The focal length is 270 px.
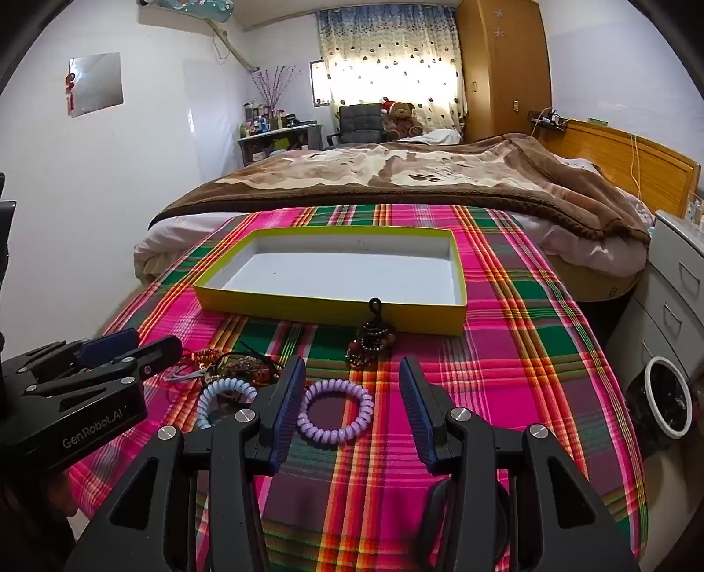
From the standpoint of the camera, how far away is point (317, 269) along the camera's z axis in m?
0.330

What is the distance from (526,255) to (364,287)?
234 millimetres

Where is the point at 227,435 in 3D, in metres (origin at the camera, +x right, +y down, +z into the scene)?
(-0.035, 0.041, 0.065)

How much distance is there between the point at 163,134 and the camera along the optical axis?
4.105 feet

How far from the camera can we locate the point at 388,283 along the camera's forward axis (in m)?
0.293

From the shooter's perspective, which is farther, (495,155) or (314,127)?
(314,127)

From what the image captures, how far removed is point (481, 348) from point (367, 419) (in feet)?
0.377

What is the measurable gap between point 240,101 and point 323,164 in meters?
1.843

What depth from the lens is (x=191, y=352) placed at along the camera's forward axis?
0.751 feet

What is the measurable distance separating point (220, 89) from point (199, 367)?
8.680ft

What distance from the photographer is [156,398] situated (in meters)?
0.185

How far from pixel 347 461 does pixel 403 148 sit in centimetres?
191.0

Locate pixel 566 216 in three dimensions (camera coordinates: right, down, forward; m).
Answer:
(0.559, -0.203, 0.510)

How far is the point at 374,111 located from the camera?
214.3 cm

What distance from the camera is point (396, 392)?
0.185 metres

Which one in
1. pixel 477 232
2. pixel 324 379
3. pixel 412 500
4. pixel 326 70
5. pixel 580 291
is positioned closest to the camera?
pixel 412 500

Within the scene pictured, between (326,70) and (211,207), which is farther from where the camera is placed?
(326,70)

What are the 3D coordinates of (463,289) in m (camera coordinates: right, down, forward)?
(0.100, -0.005, 0.225)

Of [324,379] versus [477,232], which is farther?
[477,232]

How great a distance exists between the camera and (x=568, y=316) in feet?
0.712

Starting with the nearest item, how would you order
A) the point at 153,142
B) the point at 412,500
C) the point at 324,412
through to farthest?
the point at 412,500, the point at 324,412, the point at 153,142

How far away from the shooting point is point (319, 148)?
2.392 metres

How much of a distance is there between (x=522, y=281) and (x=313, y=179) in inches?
35.22
